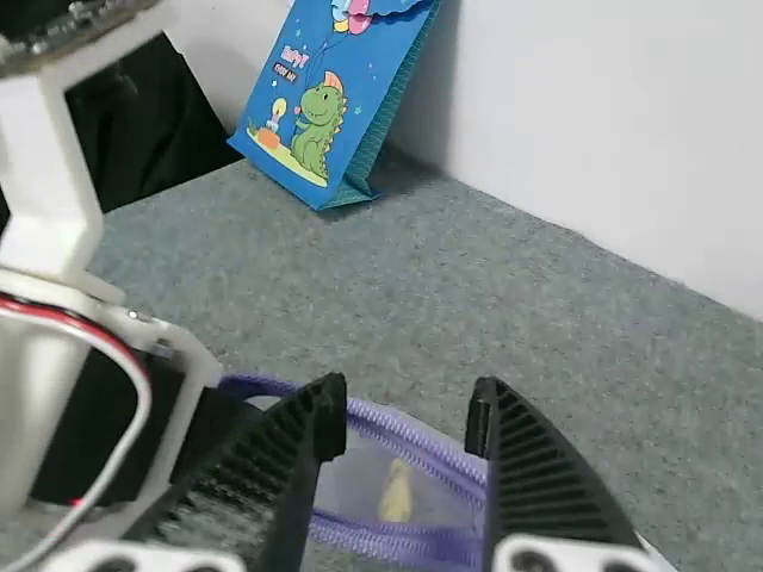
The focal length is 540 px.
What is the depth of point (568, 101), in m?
0.476
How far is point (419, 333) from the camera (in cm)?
43.6
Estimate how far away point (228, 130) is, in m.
1.068
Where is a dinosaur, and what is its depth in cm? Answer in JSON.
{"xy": [324, 101], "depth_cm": 57.2}
